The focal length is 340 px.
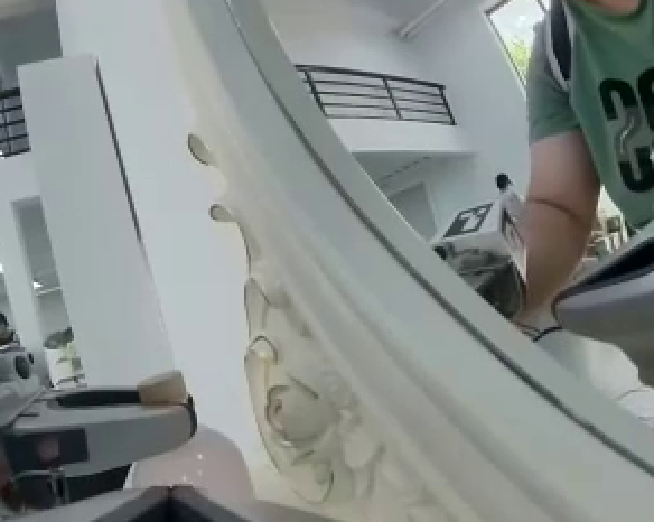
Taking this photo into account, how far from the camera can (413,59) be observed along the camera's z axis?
5202 mm

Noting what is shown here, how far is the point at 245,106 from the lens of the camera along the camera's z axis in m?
0.20

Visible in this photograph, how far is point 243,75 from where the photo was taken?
0.682 feet

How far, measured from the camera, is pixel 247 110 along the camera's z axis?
0.20 meters

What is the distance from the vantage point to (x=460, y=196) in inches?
204.15

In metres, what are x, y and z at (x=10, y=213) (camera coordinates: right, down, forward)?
(-2.535, -0.531, 2.009)

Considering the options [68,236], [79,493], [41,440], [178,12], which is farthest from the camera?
[68,236]

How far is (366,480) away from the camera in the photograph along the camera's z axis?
184 millimetres

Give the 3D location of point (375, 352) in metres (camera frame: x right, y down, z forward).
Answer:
(0.022, 0.038, 0.149)

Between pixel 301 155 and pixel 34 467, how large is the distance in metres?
0.22

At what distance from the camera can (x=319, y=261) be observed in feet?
0.56

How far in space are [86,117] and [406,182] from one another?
481.6cm

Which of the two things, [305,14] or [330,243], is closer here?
[330,243]

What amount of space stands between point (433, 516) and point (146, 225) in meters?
0.83

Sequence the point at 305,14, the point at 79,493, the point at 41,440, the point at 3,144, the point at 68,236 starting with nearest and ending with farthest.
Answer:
the point at 41,440 → the point at 79,493 → the point at 68,236 → the point at 3,144 → the point at 305,14

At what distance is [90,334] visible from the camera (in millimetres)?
698

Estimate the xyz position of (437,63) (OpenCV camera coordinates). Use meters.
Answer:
(1.856, -2.968, 5.349)

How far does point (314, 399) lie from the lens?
20.9cm

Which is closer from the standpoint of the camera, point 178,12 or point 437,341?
point 437,341

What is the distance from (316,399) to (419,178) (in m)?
5.33

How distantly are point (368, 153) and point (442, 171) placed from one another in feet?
4.80

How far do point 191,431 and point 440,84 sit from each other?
20.274 ft
